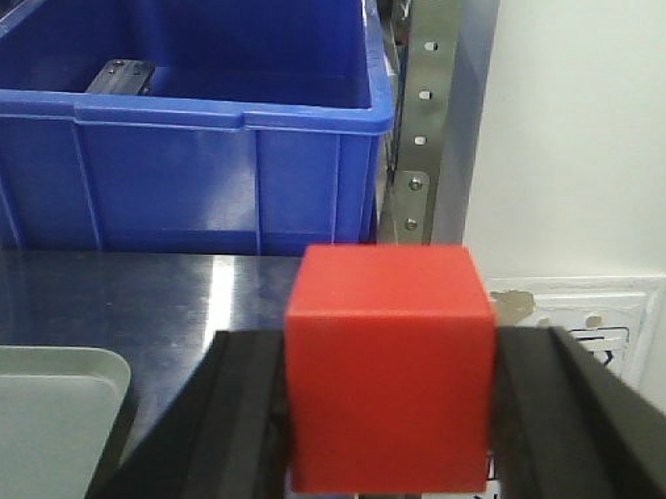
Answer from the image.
Suppose the grey tray at column 44, row 405 moved straight down the image without any sideways drift. Would it end up in the left half of the frame?
yes
To set a cup down right next to the grey tray at column 44, row 405, which side of the image should it go on, left or right?
left
